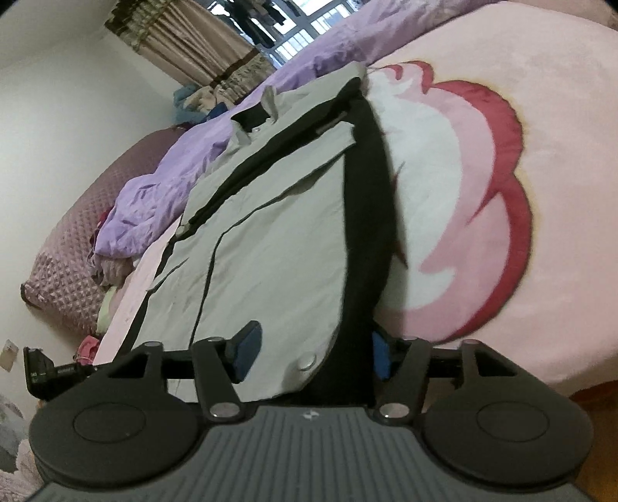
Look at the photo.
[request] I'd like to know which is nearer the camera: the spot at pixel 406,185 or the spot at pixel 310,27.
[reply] The spot at pixel 406,185
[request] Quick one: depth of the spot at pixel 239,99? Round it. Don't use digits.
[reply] Two hundred twenty-eight centimetres
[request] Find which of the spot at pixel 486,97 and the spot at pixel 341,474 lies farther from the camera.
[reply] The spot at pixel 486,97
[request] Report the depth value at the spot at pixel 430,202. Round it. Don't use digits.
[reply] Nineteen centimetres
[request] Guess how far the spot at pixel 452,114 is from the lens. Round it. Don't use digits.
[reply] Twenty-two centimetres
